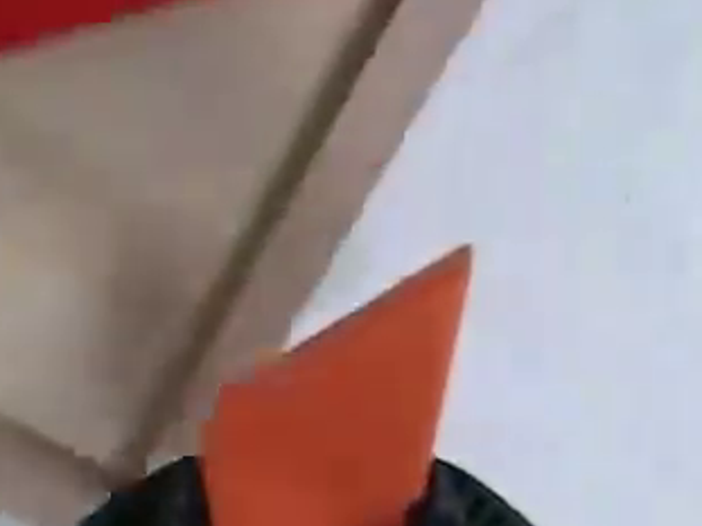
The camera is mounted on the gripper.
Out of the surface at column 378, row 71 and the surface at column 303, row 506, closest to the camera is the surface at column 303, row 506.
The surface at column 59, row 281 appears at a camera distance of seventeen centimetres.
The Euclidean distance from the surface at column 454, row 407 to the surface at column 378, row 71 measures six centimetres.
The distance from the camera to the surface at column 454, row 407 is eighteen centimetres.
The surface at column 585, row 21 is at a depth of sixteen centimetres.
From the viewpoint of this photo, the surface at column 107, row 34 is fifteen centimetres away.
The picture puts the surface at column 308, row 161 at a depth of sixteen centimetres.
